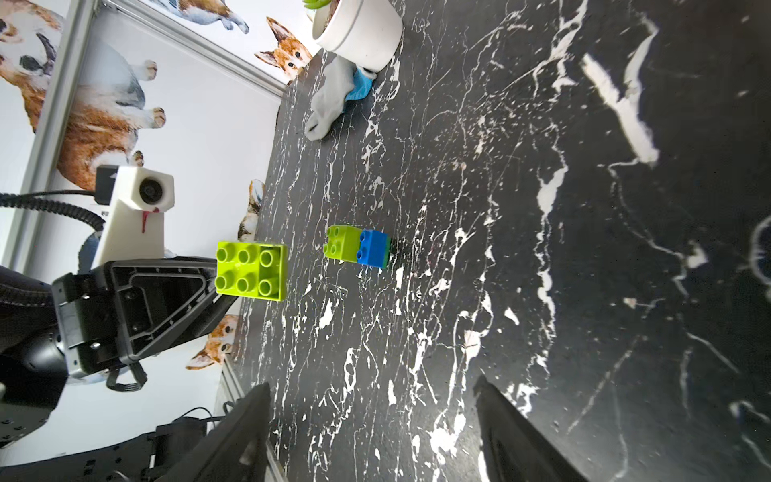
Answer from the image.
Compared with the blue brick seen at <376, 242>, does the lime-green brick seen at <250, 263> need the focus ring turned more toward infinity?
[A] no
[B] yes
A

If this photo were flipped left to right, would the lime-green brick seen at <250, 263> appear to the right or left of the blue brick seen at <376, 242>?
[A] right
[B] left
A

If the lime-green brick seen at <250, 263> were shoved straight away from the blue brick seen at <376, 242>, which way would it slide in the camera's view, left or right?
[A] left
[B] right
A

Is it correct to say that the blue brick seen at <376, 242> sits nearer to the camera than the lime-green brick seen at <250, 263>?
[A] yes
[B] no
B

